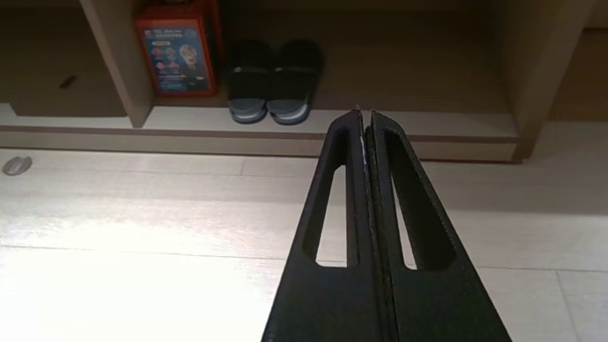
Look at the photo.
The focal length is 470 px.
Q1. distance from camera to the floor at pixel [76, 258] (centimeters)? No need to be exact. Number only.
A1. 89

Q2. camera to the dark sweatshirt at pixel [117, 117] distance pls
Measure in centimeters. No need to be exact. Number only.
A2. not found

